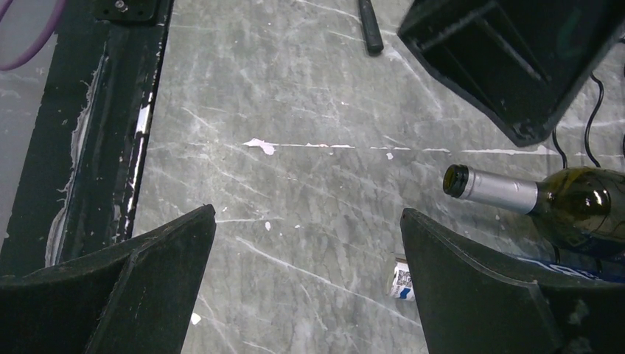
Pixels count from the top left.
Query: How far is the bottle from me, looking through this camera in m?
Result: 0.252
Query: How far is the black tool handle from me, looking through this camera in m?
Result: 0.353
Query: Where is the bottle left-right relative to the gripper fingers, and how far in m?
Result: right: 0.209
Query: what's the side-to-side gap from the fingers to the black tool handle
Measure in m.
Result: right: 0.066
